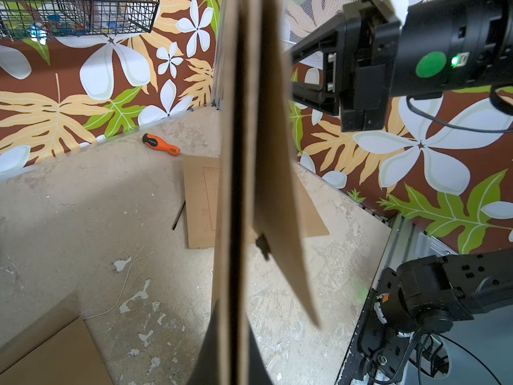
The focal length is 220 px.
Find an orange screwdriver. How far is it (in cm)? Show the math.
Position in the image: (155, 142)
Endpoints: (142, 138), (179, 151)
Apparent span = √((179 − 142)² + (151 − 138)²) = 39 px
True span ≈ 10.8 cm
Distance from the camera = focal length × true span / apparent span = 220 × 10.8 / 39 = 60.9 cm
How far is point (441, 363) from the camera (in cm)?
37.9
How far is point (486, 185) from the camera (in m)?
0.463
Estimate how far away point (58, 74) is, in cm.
47.6
